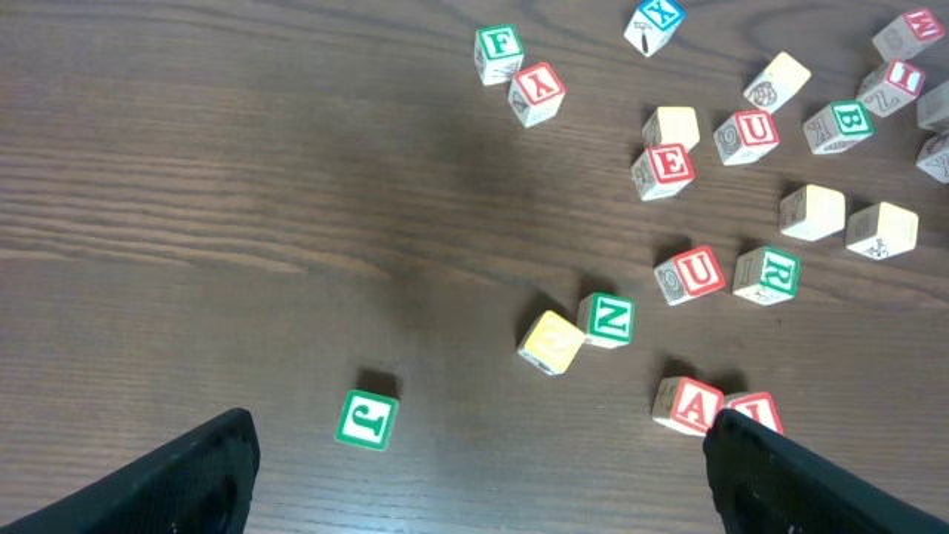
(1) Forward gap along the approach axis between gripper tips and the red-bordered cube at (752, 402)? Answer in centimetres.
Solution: Approx. 16.9 cm
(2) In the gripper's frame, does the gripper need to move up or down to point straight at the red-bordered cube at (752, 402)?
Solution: Down
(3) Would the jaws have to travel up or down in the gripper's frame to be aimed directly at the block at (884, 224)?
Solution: Down
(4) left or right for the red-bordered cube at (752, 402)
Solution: Right
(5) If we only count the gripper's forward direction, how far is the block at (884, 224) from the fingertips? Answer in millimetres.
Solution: Approx. 263 mm
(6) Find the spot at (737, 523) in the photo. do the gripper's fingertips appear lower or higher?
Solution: Higher
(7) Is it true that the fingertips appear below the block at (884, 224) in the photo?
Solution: Yes
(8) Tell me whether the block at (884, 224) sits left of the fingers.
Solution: No
